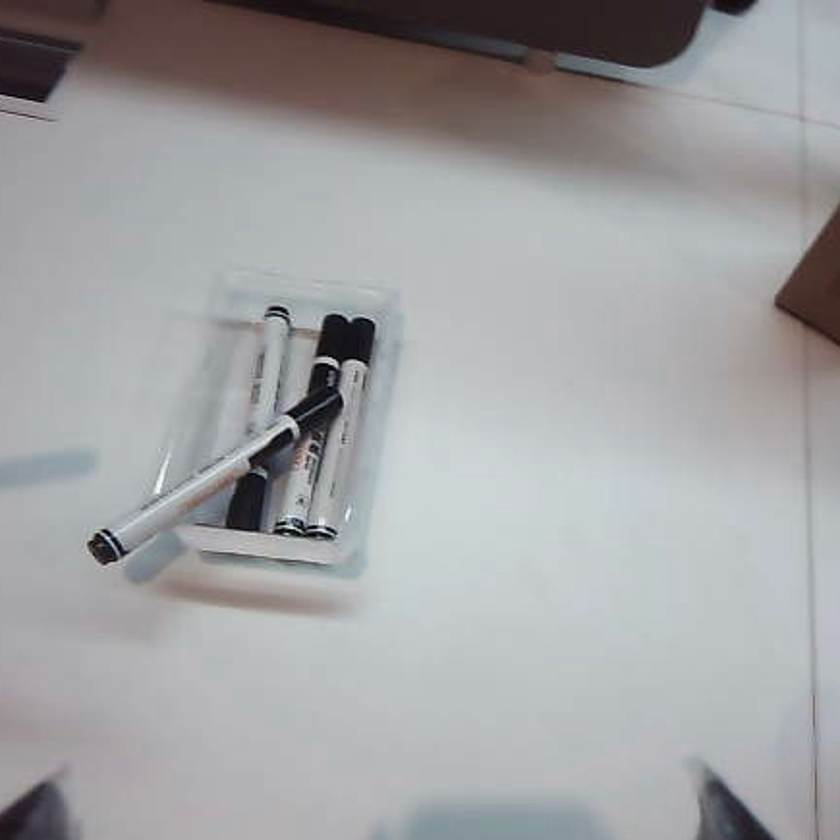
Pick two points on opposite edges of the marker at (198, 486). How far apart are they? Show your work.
True size ≈ 14.6 cm
Endpoints: (92, 556), (340, 395)
Size in the image = √((340 − 92)² + (556 − 395)²) = 296 px
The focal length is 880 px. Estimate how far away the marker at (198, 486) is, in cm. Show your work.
Depth = focal length × true size / size in the image = 880 × 14.6 / 296 = 43.4 cm
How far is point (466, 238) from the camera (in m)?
0.567
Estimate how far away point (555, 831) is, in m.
0.389
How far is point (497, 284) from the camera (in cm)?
54.9
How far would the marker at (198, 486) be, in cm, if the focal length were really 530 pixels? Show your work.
Depth = focal length × true size / size in the image = 530 × 14.6 / 296 = 26.1 cm
